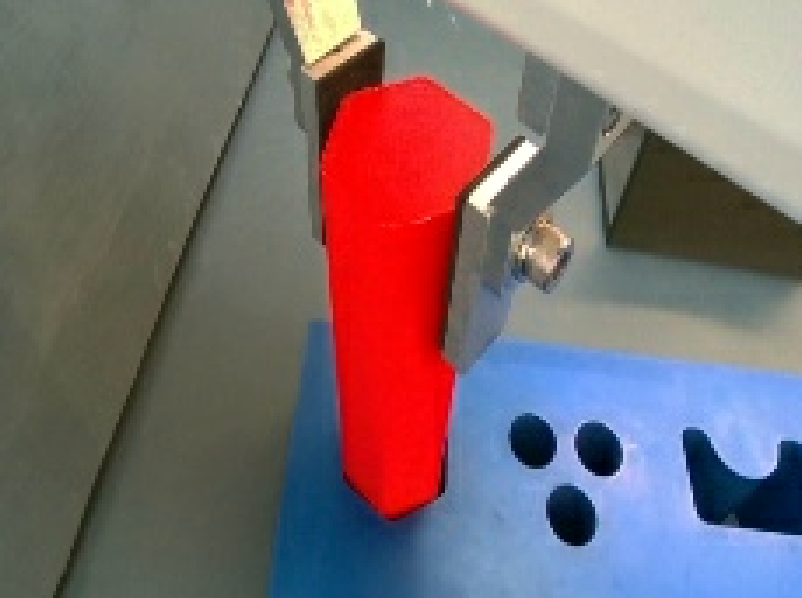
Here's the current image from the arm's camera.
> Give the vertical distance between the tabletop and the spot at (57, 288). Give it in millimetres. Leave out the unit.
45
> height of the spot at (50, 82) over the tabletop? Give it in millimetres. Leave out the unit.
79
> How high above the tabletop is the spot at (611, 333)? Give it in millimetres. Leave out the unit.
0
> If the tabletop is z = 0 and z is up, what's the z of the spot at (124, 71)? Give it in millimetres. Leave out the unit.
59
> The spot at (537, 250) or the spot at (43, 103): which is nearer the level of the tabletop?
spot at (43, 103)
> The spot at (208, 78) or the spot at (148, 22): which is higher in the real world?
spot at (148, 22)
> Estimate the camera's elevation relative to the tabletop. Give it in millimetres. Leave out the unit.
243
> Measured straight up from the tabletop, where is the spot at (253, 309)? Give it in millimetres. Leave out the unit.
0
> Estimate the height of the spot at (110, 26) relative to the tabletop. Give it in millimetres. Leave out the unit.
72
